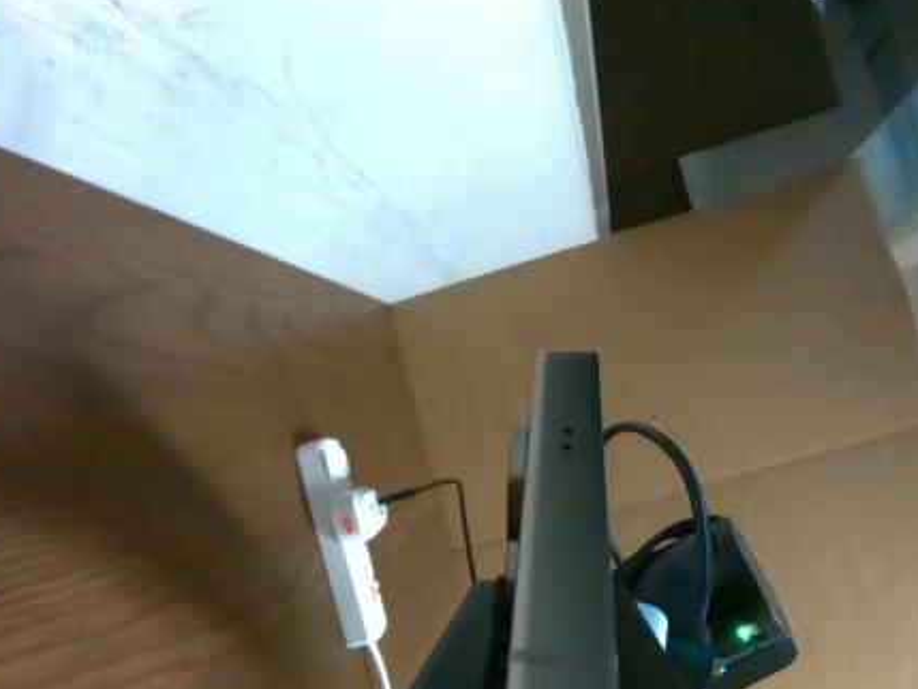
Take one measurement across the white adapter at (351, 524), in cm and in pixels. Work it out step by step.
Physical span ≈ 20.5 cm
Opposite edges: (329, 439), (381, 633)
Span in the image = √((381 − 329)² + (633 − 439)²) = 201 px
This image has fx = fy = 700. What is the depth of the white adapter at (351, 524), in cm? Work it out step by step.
Distance = focal length × physical span ÷ span in the image = 700 × 20.5 ÷ 201 = 71.4 cm
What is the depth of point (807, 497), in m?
1.041
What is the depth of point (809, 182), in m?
1.052
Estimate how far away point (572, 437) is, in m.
0.099
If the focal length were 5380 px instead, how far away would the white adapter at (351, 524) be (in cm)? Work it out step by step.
Distance = focal length × physical span ÷ span in the image = 5380 × 20.5 ÷ 201 = 548.7 cm
